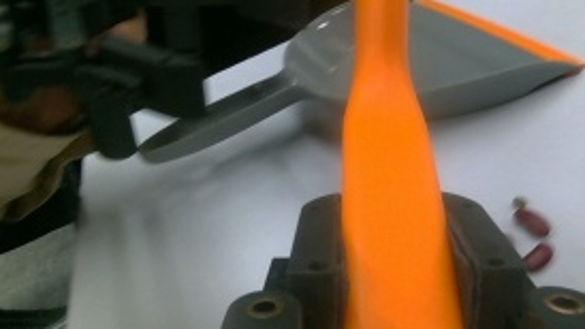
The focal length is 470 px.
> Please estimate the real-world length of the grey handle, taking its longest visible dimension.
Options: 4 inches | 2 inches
4 inches
